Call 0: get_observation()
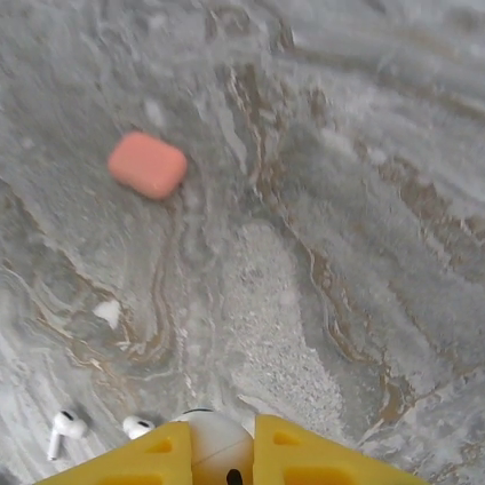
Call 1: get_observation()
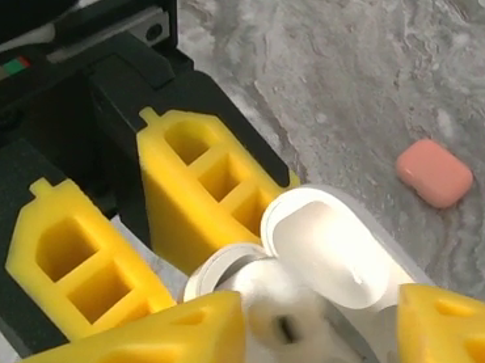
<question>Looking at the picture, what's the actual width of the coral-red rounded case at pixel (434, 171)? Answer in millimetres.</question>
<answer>About 60 millimetres, judging by the image.</answer>
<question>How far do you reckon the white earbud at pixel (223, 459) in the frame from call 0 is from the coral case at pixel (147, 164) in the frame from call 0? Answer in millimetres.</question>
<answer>286 millimetres</answer>
